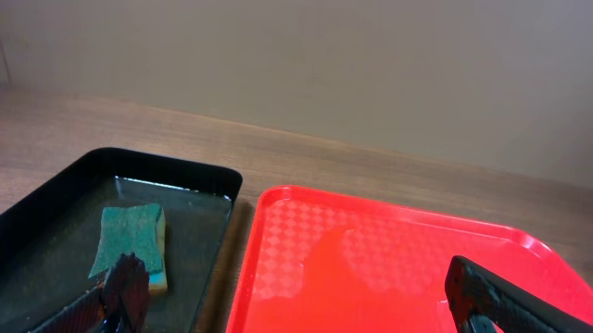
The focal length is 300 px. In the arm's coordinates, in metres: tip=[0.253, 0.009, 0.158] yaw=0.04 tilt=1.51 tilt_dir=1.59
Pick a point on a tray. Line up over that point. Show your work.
Tray: pixel (389, 259)
Where the gripper would land: below the picture
Offset right in the picture ≈ 0.146 m
Offset up in the picture ≈ 0.185 m
Picture right, in the arm's axes = (cos(yaw), sin(yaw)) = (cos(0.04), sin(0.04)) = (0.999, 0.040)
Picture up, in the arm's axes = (-sin(yaw), cos(yaw)) = (-0.040, 0.999)
Move = offset right * picture right + offset up * picture up = 0.146 * (0.999, 0.040) + 0.185 * (-0.040, 0.999) = (0.138, 0.191) m
New position = tip + move = (0.253, 0.009) + (0.138, 0.191) = (0.391, 0.200) m
Length of the move = sqrt(0.138^2 + 0.191^2) = 0.236 m
Lined up before the move (within 0.02 m)? 0.236 >= 0.02, so no
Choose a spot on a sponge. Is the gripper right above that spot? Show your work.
Sponge: pixel (130, 241)
Where the gripper would land: below the picture
Offset right in the picture ≈ -0.123 m
Offset up in the picture ≈ 0.132 m
Picture right, in the arm's axes = (cos(yaw), sin(yaw)) = (cos(0.04), sin(0.04)) = (0.999, 0.040)
Picture up, in the arm's axes = (-sin(yaw), cos(yaw)) = (-0.040, 0.999)
Move = offset right * picture right + offset up * picture up = -0.123 * (0.999, 0.040) + 0.132 * (-0.040, 0.999) = (-0.128, 0.127) m
New position = tip + move = (0.253, 0.009) + (-0.128, 0.127) = (0.125, 0.136) m
Length of the move = sqrt((-0.128)^2 + 0.127^2) = 0.180 m
Lined up (within 0.02 m)? 0.180 >= 0.02, so no
